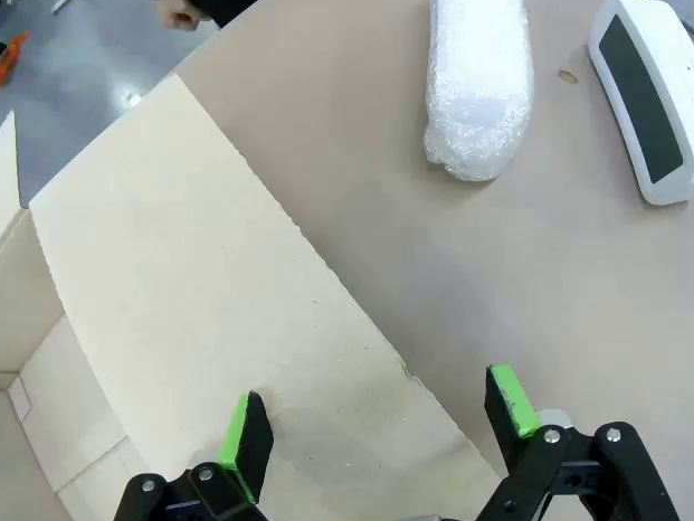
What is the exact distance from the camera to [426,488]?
12.4 cm

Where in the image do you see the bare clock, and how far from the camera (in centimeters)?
[647, 101], 18.6 centimeters

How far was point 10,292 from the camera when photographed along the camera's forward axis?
237 mm

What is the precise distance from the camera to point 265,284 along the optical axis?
5.73 inches

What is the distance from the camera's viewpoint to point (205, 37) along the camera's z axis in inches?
57.47

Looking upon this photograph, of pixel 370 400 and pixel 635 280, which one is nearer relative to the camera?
pixel 370 400

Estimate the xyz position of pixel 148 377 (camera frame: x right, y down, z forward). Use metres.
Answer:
(-0.085, 0.050, 0.154)

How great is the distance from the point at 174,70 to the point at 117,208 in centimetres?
21.0

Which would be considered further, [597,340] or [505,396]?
[597,340]

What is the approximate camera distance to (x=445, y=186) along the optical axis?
0.823 ft

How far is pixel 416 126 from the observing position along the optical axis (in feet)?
0.852

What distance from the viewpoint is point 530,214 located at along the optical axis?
0.779ft

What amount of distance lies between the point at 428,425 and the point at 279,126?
0.228m

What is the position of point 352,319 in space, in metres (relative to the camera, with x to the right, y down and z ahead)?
(0.002, 0.020, 0.137)

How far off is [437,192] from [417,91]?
0.076 meters

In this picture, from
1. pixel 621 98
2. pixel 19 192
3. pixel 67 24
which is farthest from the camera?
pixel 67 24

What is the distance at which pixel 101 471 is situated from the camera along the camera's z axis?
0.877 feet

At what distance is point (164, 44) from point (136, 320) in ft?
5.987
